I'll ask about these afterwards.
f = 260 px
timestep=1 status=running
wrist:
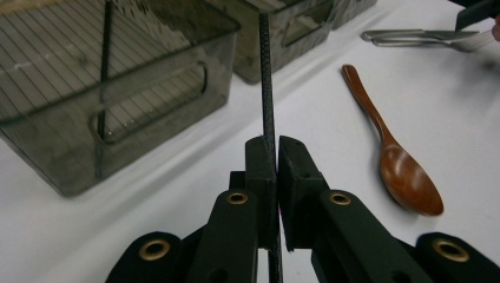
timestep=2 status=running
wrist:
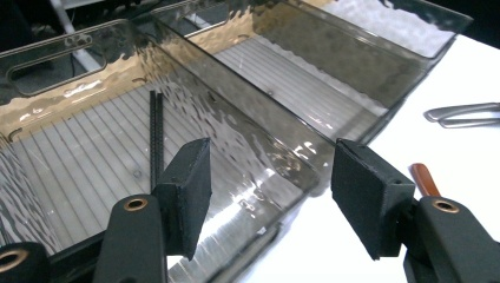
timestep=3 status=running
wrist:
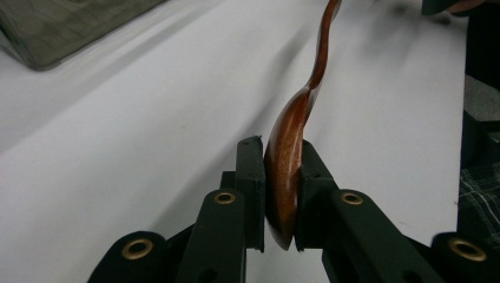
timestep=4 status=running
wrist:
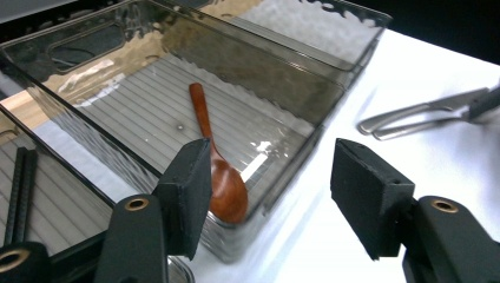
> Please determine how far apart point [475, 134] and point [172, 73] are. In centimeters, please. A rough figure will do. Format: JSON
{"value_cm": 37}
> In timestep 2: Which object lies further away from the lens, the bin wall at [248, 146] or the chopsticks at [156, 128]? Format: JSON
{"value": "chopsticks"}
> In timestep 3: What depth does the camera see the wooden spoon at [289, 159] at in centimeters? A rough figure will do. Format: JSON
{"value_cm": 8}
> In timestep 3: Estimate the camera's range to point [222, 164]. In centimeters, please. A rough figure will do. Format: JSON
{"value_cm": 15}
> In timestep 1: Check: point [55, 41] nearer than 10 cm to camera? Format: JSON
{"value": false}
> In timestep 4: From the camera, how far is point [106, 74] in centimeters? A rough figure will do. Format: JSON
{"value_cm": 30}
